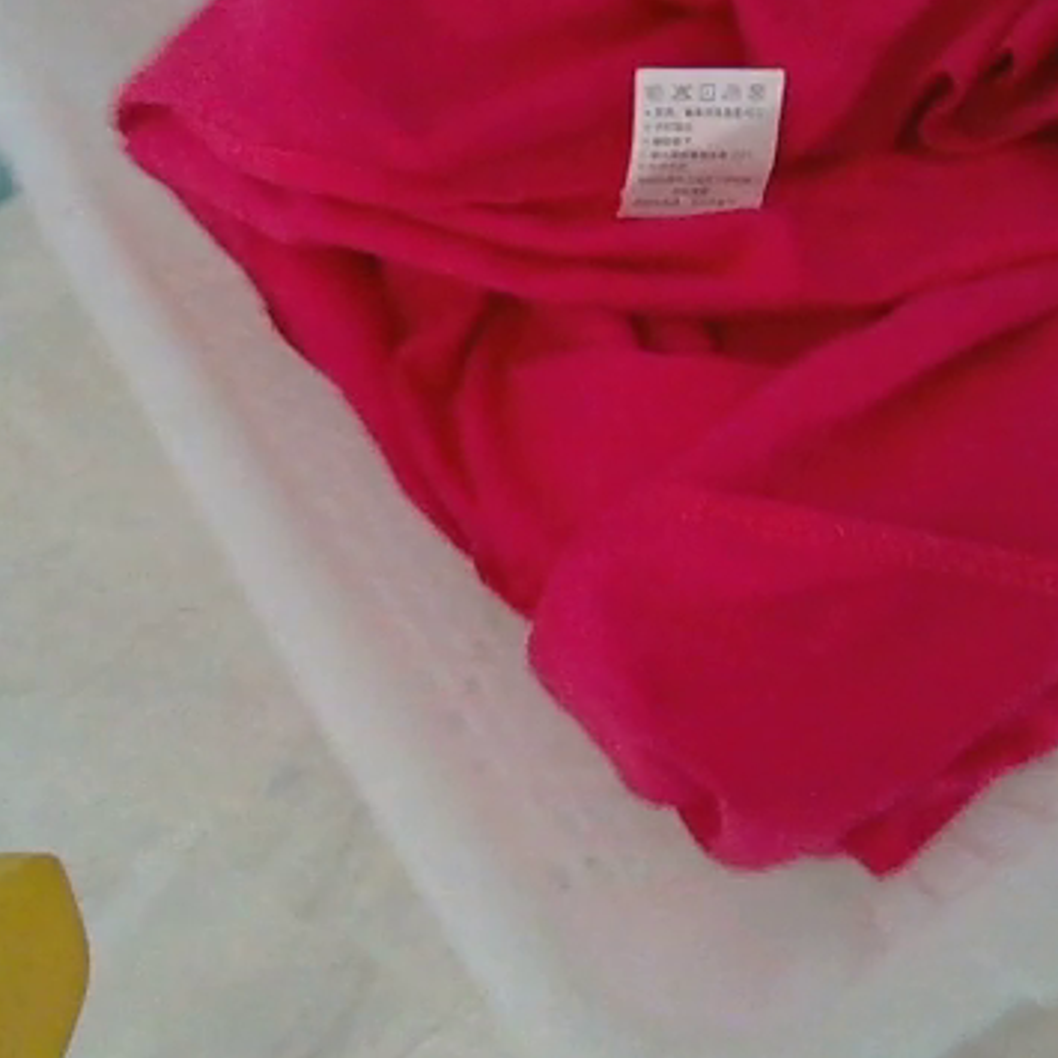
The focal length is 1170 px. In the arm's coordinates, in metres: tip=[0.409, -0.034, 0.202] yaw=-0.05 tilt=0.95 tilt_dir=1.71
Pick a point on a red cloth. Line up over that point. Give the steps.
Red cloth: at (856, 478)
Going straight down, the gripper lands at: (809, 977)
Offset right in the picture: about 0.013 m
Offset up in the picture: about 0.077 m
Picture right, in the arm's axes = (cos(yaw), sin(yaw)) = (cos(-0.05), sin(-0.05)) = (0.999, -0.050)
Picture up, in the arm's axes = (-sin(yaw), cos(yaw)) = (0.050, 0.999)
Move = offset right * picture right + offset up * picture up = 0.013 * (0.999, -0.050) + 0.077 * (0.050, 0.999) = (0.017, 0.076) m
New position = tip + move = (0.409, -0.034) + (0.017, 0.076) = (0.426, 0.042) m
Length of the move = sqrt(0.017^2 + 0.076^2) = 0.078 m
Lined up before the move (within 0.02 m)? 0.078 >= 0.02, so no
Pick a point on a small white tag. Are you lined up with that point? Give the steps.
Small white tag: at (704, 120)
Going straight down, the gripper lands at: (809, 977)
Offset right in the picture: about -0.007 m
Offset up in the picture: about 0.144 m
Picture right, in the arm's axes = (cos(yaw), sin(yaw)) = (cos(-0.05), sin(-0.05)) = (0.999, -0.050)
Picture up, in the arm's axes = (-sin(yaw), cos(yaw)) = (0.050, 0.999)
Move = offset right * picture right + offset up * picture up = -0.007 * (0.999, -0.050) + 0.144 * (0.050, 0.999) = (0.000, 0.144) m
New position = tip + move = (0.409, -0.034) + (0.000, 0.144) = (0.409, 0.110) m
Length of the move = sqrt(0.000^2 + 0.144^2) = 0.144 m
Lined up (within 0.02 m)? 0.144 >= 0.02, so no
